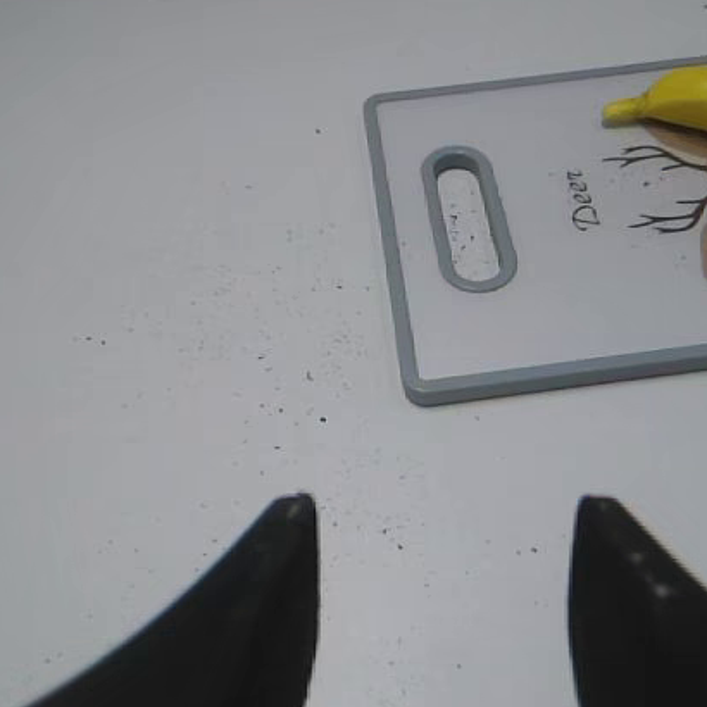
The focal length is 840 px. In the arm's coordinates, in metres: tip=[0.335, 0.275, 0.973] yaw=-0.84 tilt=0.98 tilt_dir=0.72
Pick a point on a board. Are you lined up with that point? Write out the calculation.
Board: at (563, 316)
Where the gripper would land, going straight down: below the picture
Gap right in the picture ≈ 0.068 m
Gap up in the picture ≈ 0.208 m
Picture right, in the arm's axes = (cos(yaw), sin(yaw)) = (cos(-0.84), sin(-0.84)) = (0.667, -0.745)
Picture up, in the arm's axes = (-sin(yaw), cos(yaw)) = (0.745, 0.667)
Move = gap right × picture right + gap up × picture up = 0.068 × (0.667, -0.745) + 0.208 × (0.745, 0.667) = (0.200, 0.088) m
New position = tip + move = (0.335, 0.275) + (0.200, 0.088) = (0.535, 0.363) m
Length of the move = √(0.200² + 0.088²) = 0.219 m
Lined up (within 0.02 m)? 0.219 ≥ 0.02, so no
